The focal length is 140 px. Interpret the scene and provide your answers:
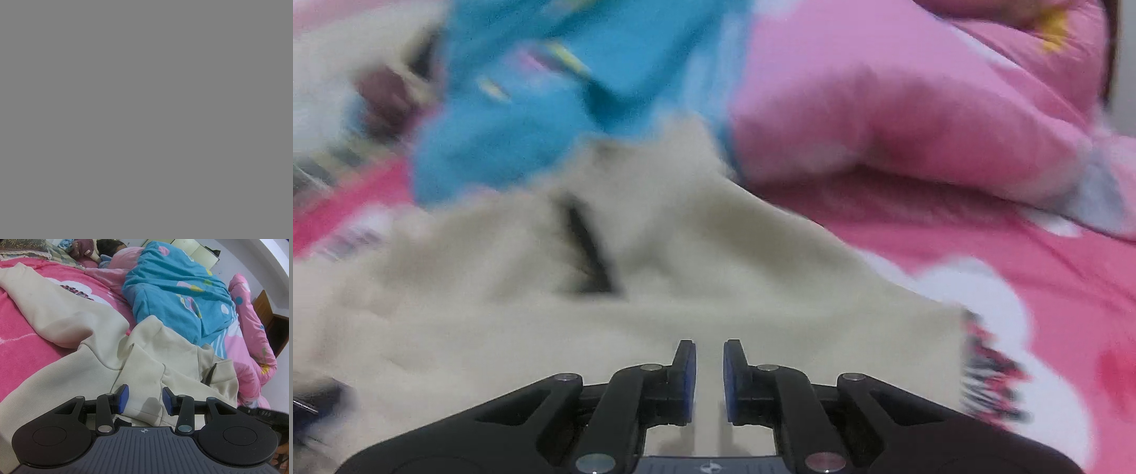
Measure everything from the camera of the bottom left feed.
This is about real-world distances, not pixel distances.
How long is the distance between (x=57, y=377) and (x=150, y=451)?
0.306 feet

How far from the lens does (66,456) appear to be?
0.129ft

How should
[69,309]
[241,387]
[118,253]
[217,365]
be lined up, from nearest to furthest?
[69,309], [217,365], [241,387], [118,253]

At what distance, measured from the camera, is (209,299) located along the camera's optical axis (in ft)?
1.702

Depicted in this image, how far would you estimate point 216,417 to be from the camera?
2.76 inches

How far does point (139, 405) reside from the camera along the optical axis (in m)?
0.153

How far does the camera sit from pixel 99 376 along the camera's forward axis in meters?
0.142

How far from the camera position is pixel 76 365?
0.115 meters

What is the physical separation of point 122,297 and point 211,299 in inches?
15.39

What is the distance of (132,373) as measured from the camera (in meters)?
0.175

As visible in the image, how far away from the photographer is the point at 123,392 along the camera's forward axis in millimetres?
122

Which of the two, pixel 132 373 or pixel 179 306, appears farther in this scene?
pixel 179 306

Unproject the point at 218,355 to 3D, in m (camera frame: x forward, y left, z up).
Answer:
(0.420, -0.254, 0.011)

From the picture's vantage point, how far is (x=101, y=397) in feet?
0.330

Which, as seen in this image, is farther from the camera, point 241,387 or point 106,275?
point 106,275

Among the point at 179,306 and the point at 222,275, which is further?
the point at 222,275

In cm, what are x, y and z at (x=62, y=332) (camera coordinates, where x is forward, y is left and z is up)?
(13.0, 9.1, 2.9)

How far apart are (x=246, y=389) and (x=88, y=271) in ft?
2.931

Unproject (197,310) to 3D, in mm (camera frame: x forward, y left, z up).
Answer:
(414, -176, 160)

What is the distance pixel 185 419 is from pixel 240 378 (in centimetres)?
48.3

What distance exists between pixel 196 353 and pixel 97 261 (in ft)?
2.648

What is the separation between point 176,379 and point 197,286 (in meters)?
0.489

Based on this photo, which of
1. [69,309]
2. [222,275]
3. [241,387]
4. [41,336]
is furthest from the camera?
[222,275]
